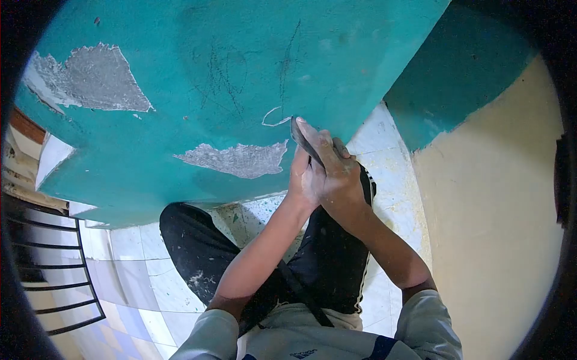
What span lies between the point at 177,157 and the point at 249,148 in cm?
11.6

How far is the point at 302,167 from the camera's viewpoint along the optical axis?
0.26m

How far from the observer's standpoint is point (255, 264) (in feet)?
0.96

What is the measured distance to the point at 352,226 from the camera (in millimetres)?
264

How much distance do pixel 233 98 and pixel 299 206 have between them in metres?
0.19

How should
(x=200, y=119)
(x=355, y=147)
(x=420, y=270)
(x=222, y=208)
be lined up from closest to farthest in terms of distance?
(x=200, y=119) < (x=420, y=270) < (x=222, y=208) < (x=355, y=147)

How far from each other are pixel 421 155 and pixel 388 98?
40.5 centimetres

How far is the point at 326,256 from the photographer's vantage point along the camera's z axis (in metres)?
0.41

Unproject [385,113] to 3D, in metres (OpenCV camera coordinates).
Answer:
(0.594, -0.408, 0.941)

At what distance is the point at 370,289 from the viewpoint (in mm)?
711

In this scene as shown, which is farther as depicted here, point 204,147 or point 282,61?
point 204,147

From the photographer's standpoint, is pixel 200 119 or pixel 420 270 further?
pixel 420 270

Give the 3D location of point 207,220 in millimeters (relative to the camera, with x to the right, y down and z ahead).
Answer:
(-243, 118, 523)

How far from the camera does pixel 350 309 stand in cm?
37.1

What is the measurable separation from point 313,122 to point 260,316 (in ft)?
1.46

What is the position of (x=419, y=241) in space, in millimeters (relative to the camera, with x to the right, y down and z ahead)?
(724, 328, 777)

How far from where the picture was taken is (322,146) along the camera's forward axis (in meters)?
0.21

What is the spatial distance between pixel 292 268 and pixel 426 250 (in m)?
0.86

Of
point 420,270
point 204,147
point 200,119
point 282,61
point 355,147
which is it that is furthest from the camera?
point 355,147

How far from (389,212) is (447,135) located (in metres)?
0.48

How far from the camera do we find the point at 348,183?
0.22m

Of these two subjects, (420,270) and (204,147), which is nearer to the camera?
(204,147)

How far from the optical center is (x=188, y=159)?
0.26 meters
